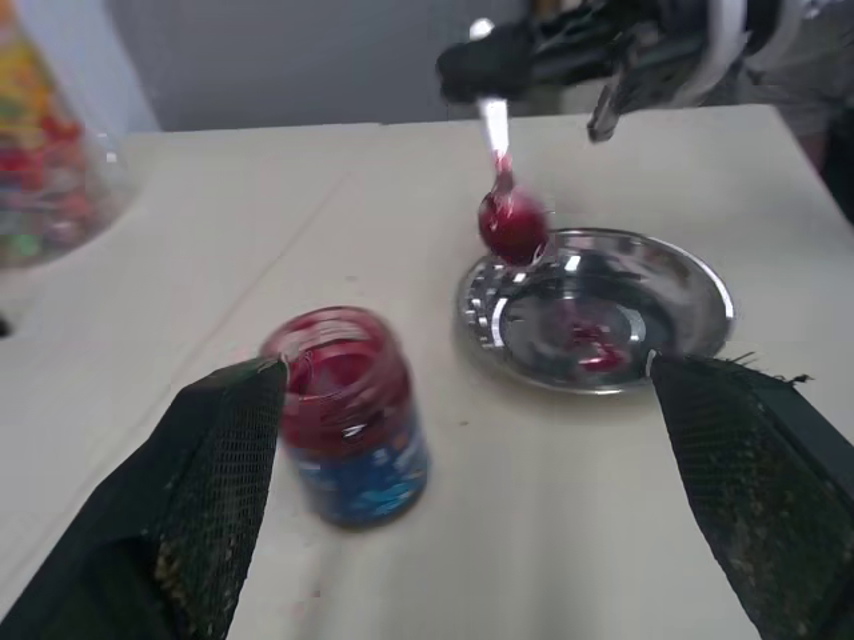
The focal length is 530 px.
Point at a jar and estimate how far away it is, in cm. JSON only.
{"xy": [350, 414], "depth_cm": 17.9}
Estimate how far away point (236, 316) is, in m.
0.35
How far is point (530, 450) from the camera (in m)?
0.24
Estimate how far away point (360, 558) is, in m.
0.21
